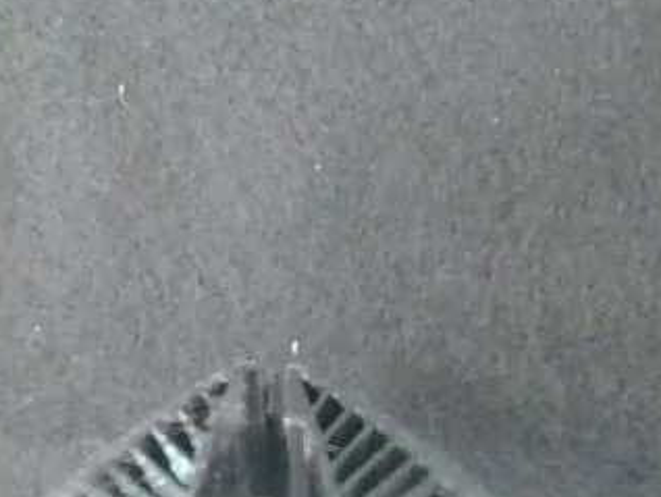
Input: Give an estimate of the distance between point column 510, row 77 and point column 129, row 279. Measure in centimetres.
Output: 6.5
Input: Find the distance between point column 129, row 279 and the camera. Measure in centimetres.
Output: 14.6
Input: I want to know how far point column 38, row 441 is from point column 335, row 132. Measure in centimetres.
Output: 6.7
